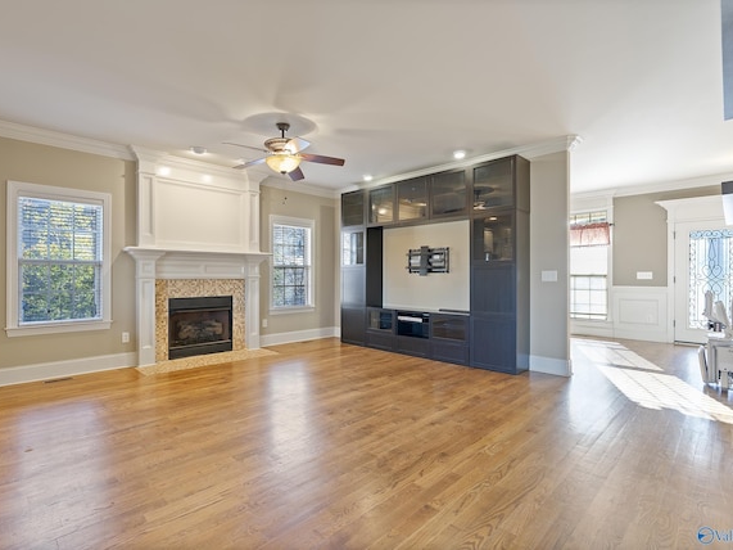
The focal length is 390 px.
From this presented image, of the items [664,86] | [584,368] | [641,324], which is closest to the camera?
[664,86]

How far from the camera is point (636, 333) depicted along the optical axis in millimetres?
7788

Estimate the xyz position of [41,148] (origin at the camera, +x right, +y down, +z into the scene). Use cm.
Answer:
(-392, -152, 455)

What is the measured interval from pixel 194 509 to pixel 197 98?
3450 mm

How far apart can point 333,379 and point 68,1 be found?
4.05 metres

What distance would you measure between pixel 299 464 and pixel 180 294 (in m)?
4.07

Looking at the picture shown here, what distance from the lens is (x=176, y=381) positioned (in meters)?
4.60

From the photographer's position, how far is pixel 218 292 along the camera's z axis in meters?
6.20

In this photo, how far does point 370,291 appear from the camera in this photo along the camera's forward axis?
6.95 meters

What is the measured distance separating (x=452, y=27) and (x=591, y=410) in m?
3.48

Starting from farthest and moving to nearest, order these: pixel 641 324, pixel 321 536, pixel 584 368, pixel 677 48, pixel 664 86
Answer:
pixel 641 324, pixel 584 368, pixel 664 86, pixel 677 48, pixel 321 536

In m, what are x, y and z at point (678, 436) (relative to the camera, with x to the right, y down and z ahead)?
(2.44, 1.26, 3.18)

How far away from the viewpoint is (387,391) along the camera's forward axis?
168 inches

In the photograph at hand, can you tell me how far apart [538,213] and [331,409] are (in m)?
3.67

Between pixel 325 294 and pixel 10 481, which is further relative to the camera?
pixel 325 294

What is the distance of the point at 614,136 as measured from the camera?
16.3 feet

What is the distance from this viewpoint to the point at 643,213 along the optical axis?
7694 mm

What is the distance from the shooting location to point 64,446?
110 inches

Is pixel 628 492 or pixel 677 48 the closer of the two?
pixel 628 492

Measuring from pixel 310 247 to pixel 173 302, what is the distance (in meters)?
2.76

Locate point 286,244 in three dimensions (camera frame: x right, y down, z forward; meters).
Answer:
(-1.51, -0.57, 7.31)

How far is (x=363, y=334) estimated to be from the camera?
689cm

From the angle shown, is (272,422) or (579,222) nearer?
(272,422)
